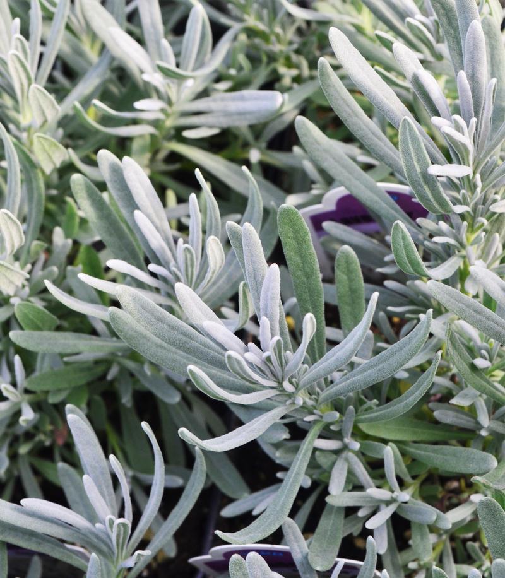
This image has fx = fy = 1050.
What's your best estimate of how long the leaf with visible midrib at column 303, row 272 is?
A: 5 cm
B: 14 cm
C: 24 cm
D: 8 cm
A: 5 cm
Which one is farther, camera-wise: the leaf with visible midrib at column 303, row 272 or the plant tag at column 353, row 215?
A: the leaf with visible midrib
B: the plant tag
B: the plant tag
